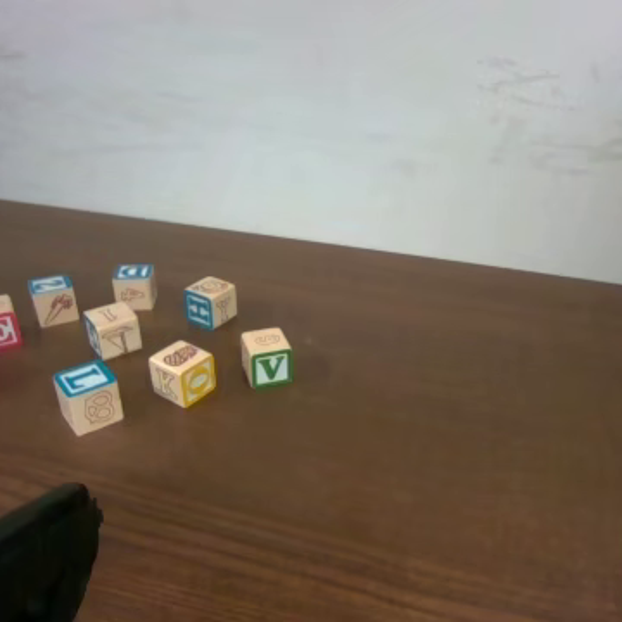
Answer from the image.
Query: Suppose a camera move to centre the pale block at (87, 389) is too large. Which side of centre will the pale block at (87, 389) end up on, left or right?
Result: right
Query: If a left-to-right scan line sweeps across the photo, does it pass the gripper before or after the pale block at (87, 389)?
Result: after
